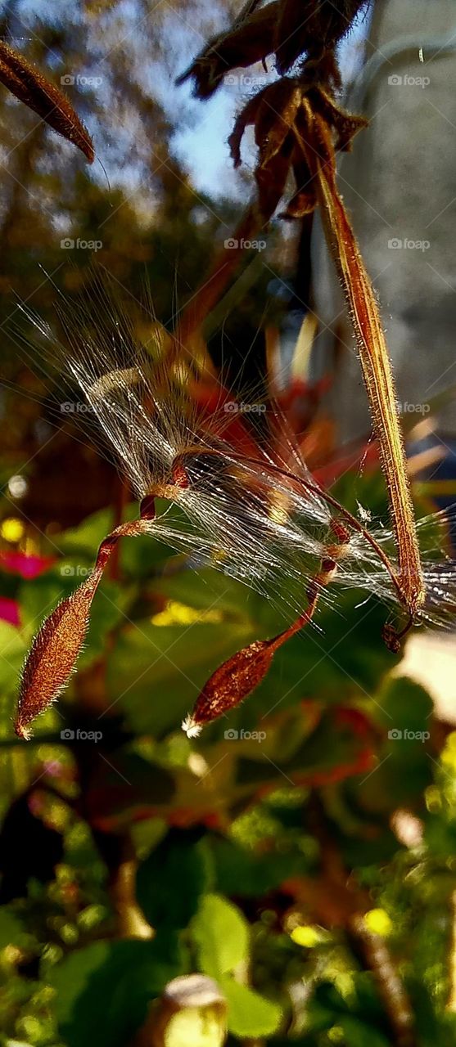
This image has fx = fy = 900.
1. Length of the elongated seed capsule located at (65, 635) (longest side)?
1.3 cm
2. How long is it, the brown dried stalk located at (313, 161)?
2.6 cm
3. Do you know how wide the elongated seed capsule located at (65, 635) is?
0.2 cm
